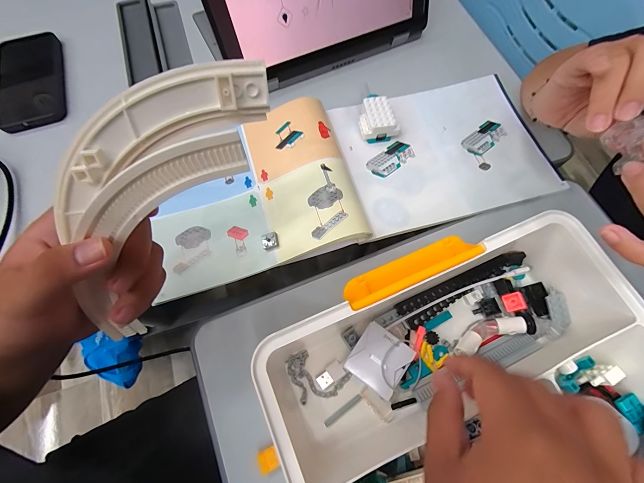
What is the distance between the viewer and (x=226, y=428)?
0.904 ft

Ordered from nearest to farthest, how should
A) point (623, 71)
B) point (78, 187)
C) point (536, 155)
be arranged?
1. point (78, 187)
2. point (623, 71)
3. point (536, 155)

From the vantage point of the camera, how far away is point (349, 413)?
0.889 feet

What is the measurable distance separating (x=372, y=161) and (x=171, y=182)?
262 mm

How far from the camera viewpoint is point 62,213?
6.59 inches

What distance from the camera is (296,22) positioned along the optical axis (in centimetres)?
36.6

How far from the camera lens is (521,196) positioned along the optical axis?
1.165 ft

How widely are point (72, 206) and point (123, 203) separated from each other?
2.9 centimetres

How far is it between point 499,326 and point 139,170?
0.317m

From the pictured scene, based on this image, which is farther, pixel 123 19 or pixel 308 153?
pixel 123 19

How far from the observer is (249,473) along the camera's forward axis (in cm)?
27.2

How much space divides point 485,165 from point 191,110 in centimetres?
35.1

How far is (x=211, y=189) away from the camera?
346mm

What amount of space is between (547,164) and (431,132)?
5.82 inches

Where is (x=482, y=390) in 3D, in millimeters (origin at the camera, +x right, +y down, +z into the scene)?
(85, 79, 158)

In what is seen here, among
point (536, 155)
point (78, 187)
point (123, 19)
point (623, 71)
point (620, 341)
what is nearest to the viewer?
point (78, 187)

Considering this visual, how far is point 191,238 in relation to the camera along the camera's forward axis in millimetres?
330

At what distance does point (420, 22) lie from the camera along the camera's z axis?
1.421ft

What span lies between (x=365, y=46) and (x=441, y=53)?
129mm

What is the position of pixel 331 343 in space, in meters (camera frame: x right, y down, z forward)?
(0.009, 0.097, 0.287)

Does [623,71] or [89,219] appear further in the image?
[623,71]

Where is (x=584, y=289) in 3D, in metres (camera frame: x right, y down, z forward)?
(0.238, 0.044, 0.272)

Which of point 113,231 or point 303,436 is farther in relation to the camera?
point 303,436
